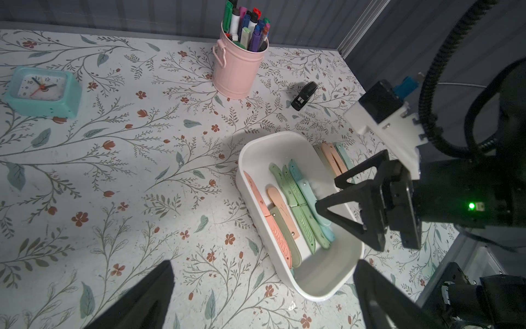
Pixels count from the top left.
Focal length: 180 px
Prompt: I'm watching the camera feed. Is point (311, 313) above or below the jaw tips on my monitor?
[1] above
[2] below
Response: 2

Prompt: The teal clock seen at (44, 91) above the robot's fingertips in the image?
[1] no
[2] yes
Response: 2

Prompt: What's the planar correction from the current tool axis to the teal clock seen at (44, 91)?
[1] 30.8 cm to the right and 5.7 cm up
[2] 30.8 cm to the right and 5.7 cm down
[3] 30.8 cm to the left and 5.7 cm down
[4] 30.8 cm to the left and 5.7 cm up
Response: 4

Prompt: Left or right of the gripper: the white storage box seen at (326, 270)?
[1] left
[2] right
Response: 2

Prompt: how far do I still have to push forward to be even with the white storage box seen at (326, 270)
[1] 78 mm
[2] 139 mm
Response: 2

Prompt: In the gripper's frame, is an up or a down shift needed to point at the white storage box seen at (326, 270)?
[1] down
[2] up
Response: 1

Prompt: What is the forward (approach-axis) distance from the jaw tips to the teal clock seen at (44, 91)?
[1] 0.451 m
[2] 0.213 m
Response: 2

